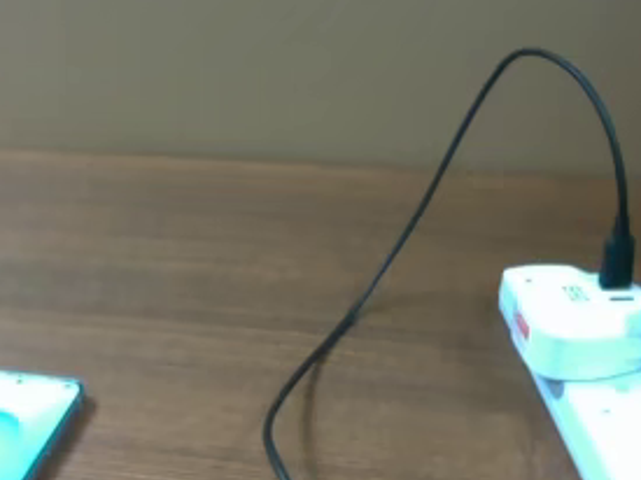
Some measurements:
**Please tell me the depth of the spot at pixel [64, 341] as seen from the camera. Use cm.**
Approx. 42.4 cm

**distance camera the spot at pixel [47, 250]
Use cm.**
Approx. 51.0 cm

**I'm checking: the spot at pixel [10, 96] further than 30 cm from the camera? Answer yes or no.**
Yes

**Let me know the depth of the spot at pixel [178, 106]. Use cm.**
Approx. 63.6 cm

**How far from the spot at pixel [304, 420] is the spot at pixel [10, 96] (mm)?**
Approx. 433 mm

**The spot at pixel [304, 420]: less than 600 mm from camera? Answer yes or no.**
Yes

